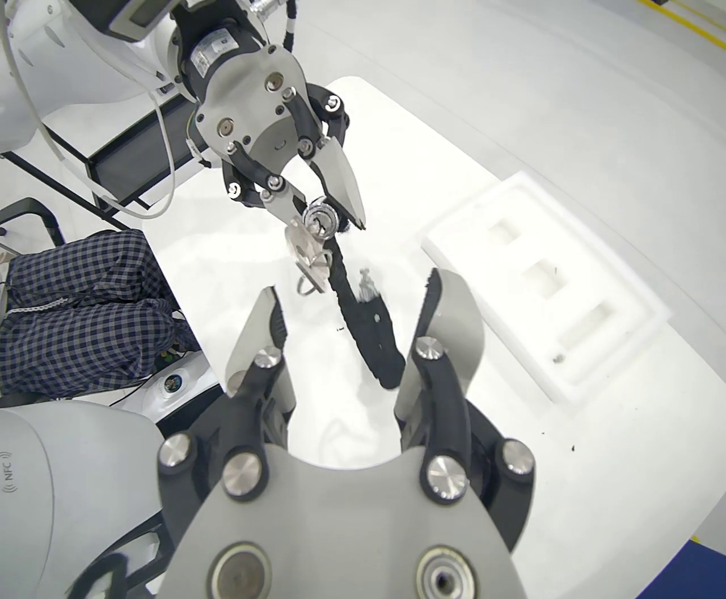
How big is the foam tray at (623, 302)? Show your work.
Physical span: about 31.0 cm
Edge pixels: (477, 199), (620, 366)
Span in pixels = sqrt((620 - 477)^2 + (366 - 199)^2) = 220 px
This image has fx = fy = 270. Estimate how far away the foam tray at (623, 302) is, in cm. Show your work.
Depth = focal length * physical span / span in pixels = 270 * 31.0 / 220 = 38.0 cm
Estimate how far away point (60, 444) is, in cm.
27.2
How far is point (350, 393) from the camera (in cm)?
40.5
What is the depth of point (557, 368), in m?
0.34
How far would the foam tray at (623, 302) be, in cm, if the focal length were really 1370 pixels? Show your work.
Depth = focal length * physical span / span in pixels = 1370 * 31.0 / 220 = 193.0 cm
